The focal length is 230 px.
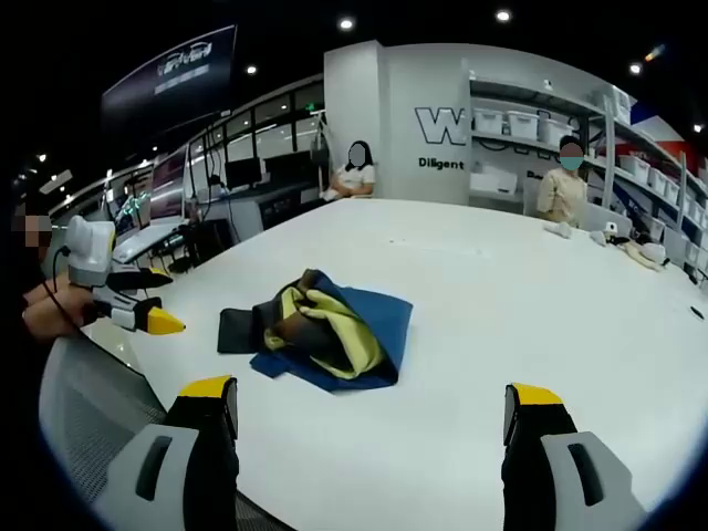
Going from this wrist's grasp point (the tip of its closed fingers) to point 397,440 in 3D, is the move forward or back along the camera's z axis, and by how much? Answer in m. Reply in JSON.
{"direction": "forward", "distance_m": 0.049}

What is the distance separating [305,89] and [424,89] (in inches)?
76.87

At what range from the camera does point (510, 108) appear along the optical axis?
1.70 metres

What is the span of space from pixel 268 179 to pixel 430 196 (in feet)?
8.55

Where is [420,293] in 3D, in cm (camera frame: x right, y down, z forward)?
(9.1, 2.8, 39.1)

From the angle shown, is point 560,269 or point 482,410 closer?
point 482,410

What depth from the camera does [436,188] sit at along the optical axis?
251.5cm

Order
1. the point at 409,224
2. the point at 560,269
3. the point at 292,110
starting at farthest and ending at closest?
the point at 292,110, the point at 409,224, the point at 560,269

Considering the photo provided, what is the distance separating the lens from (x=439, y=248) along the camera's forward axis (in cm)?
56.2

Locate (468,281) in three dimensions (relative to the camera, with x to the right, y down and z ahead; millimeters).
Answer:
(194, 9, 419)

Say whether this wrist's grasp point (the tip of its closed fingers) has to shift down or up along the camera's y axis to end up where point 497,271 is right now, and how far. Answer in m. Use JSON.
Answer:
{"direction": "up", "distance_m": 0.067}

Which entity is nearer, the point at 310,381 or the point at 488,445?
the point at 488,445

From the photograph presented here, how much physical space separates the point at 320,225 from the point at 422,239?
36.7 cm

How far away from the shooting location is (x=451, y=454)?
6.15 inches

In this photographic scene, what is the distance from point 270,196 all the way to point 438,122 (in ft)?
6.58

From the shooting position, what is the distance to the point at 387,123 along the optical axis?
2.28m

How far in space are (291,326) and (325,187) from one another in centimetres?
263.4

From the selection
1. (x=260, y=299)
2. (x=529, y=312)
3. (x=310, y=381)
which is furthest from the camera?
(x=260, y=299)

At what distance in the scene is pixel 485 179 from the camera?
1.80 metres

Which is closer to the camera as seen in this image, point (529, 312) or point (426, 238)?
point (529, 312)

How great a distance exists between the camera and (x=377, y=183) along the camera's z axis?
2.59 meters

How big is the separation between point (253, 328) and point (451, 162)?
2678 millimetres

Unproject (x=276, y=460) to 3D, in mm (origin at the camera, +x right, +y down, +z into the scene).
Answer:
(-84, 170, 154)

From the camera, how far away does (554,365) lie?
8.58 inches

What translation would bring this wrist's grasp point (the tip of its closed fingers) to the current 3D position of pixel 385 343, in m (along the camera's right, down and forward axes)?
(0.008, 0.015, 0.114)

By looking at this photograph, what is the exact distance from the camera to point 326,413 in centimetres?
20.7

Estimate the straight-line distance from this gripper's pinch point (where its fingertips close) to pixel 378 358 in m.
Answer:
0.13
